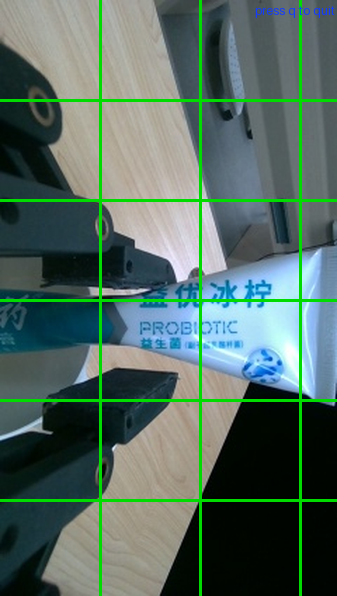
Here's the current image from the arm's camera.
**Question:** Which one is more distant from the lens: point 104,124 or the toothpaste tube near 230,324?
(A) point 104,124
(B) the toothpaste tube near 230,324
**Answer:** A

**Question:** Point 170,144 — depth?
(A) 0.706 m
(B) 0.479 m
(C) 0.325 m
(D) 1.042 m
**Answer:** C

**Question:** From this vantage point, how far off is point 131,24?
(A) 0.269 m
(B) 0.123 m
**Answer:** A

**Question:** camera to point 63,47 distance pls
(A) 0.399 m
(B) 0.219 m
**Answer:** B

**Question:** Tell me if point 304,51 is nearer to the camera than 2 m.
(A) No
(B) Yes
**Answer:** B

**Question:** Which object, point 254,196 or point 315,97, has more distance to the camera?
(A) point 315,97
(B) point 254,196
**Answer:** B

